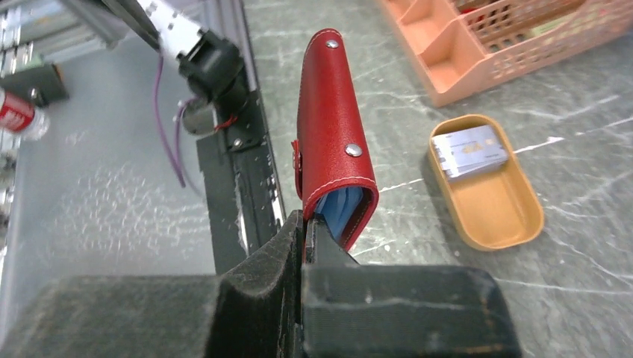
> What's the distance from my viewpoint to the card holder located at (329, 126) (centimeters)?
13.7
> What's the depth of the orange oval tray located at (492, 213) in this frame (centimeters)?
45.3
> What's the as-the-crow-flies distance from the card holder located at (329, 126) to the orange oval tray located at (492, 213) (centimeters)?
40.1
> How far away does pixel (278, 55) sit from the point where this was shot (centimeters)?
62.2
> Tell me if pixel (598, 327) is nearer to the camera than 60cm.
Yes
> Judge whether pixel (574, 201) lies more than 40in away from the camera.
No
